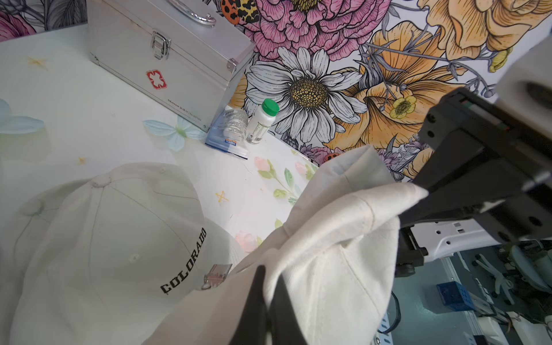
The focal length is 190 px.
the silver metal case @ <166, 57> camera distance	349mm
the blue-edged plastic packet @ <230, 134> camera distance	436mm
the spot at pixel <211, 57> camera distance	335mm
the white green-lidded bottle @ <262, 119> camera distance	444mm
